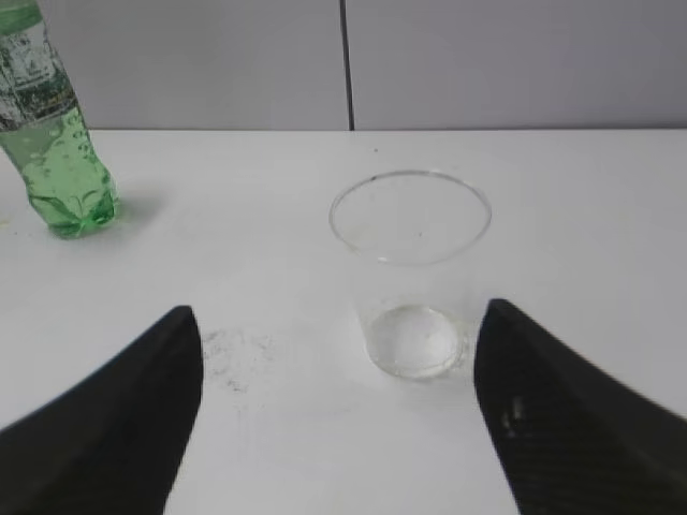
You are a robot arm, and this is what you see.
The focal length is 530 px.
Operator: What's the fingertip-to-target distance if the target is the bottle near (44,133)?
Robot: About 32.5 centimetres.
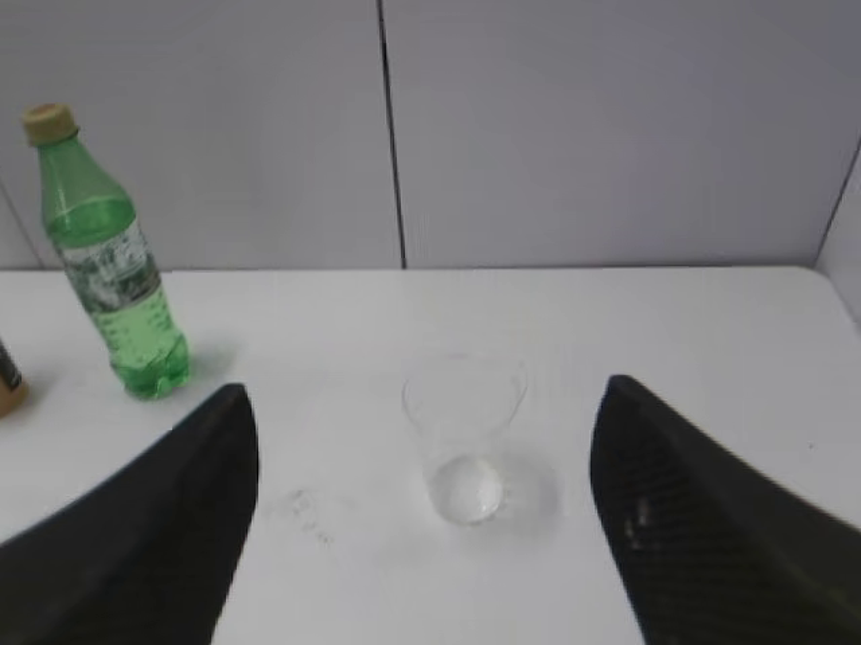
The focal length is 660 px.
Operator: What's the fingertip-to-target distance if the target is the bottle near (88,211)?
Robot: About 41.6 centimetres.
